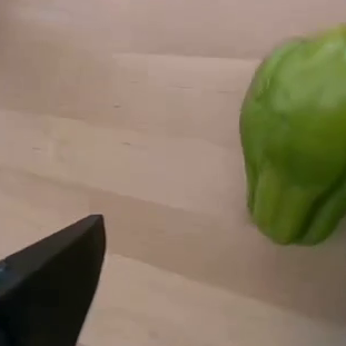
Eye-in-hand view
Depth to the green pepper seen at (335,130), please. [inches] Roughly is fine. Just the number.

5

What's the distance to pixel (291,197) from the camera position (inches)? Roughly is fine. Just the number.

6

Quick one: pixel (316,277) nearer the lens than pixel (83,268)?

No

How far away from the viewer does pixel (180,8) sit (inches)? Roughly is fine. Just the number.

8

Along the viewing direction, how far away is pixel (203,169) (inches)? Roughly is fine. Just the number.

9

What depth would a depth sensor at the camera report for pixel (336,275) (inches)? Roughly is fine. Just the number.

8

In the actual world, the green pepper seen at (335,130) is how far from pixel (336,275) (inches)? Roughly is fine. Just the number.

4

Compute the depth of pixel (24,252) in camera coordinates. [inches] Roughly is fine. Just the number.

3

